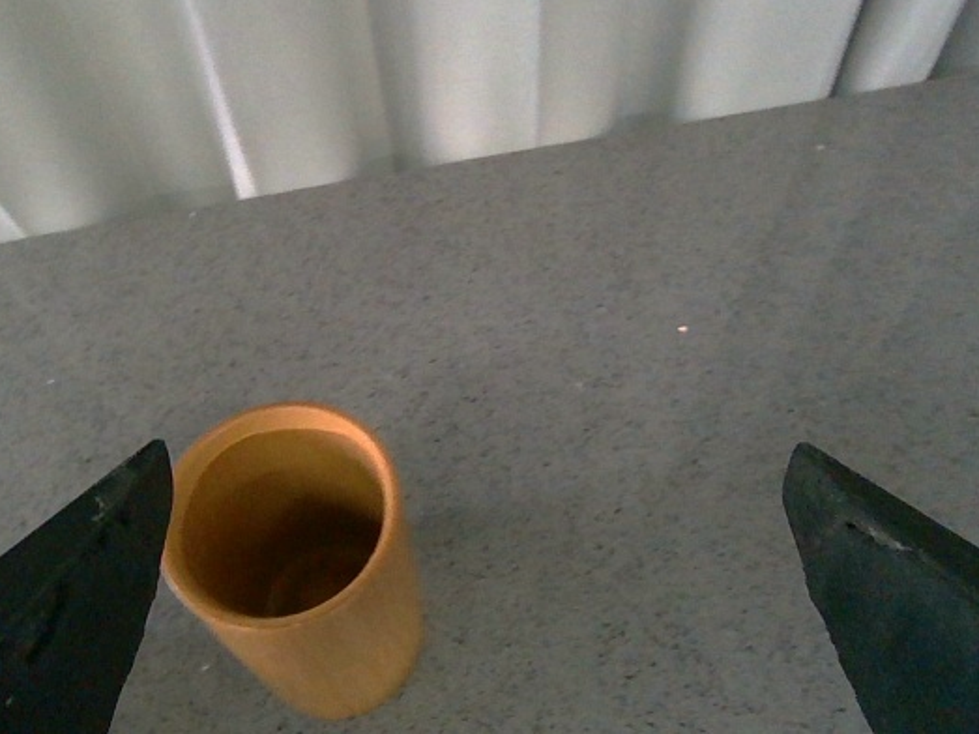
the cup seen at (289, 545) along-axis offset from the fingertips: 15.4 cm
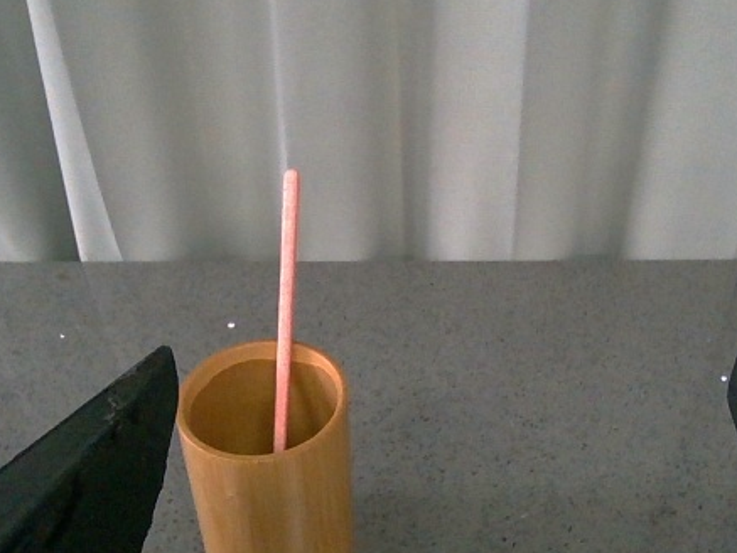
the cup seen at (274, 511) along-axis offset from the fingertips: 11.8 cm
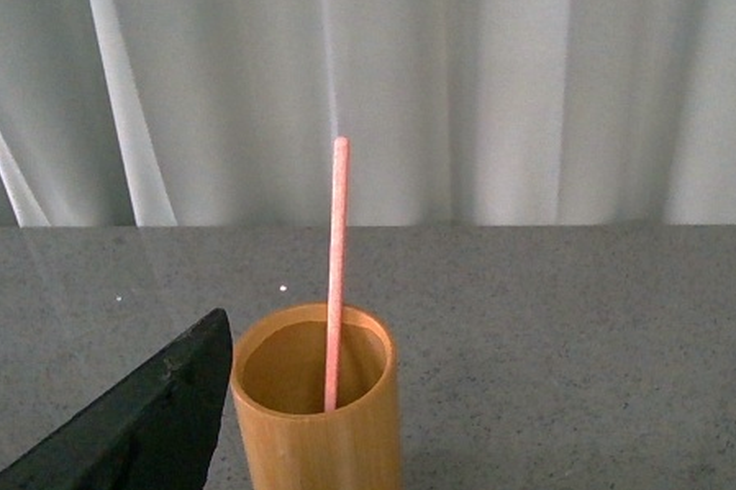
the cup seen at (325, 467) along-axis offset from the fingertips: 11.9 cm
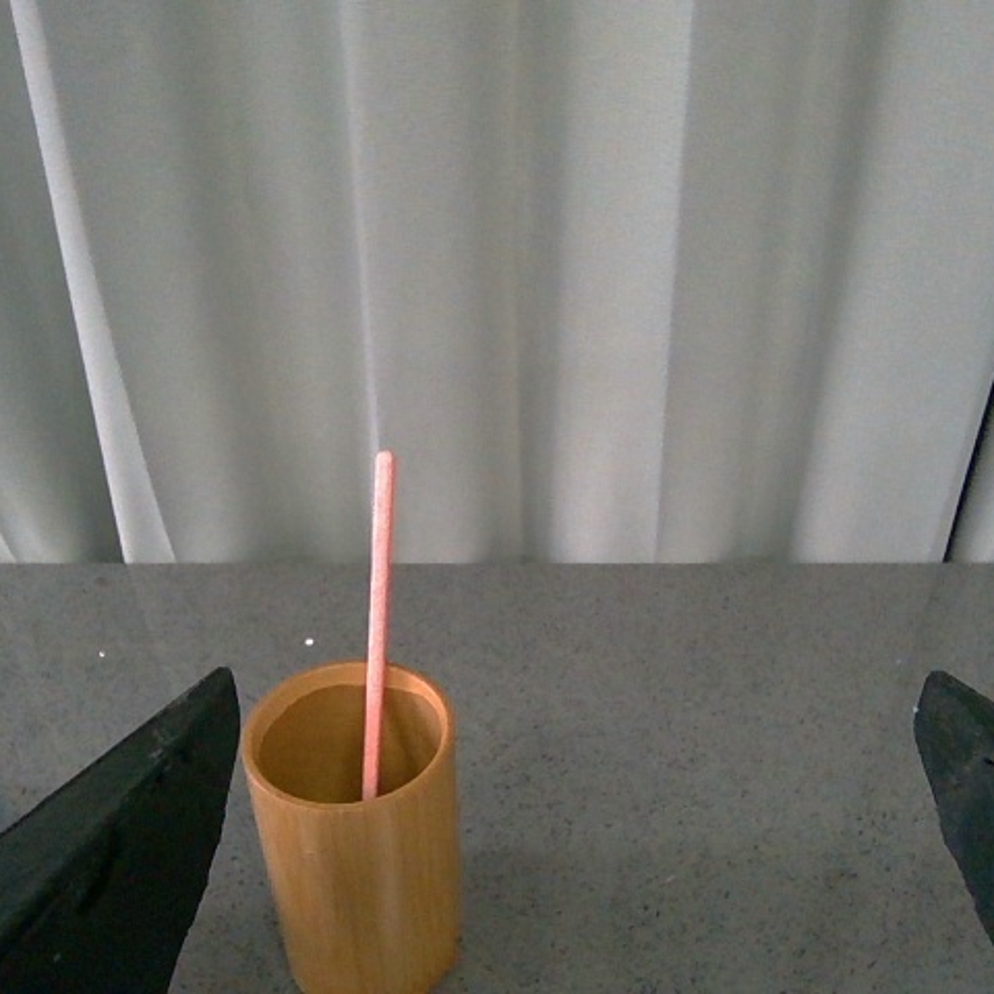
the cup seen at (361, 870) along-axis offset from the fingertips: 11.7 cm
